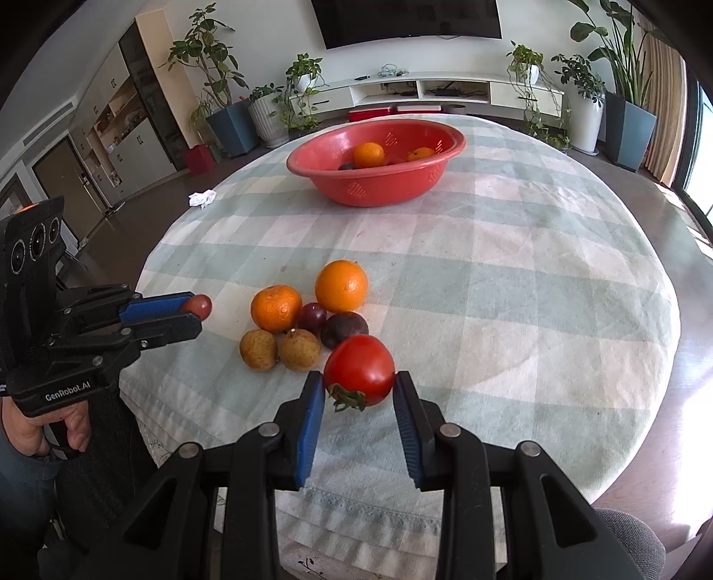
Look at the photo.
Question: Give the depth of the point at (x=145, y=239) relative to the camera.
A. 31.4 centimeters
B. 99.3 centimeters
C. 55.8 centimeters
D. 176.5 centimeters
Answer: D.

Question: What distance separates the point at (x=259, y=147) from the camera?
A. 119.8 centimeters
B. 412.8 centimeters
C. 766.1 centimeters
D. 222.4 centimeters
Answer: D.

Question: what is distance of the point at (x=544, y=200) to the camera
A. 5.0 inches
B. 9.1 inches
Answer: B.

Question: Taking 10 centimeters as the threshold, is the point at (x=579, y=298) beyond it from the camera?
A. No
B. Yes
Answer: B.

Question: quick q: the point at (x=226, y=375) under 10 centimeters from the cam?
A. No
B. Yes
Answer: A.

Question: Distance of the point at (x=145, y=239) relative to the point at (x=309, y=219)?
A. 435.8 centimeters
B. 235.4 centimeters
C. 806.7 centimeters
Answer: B.

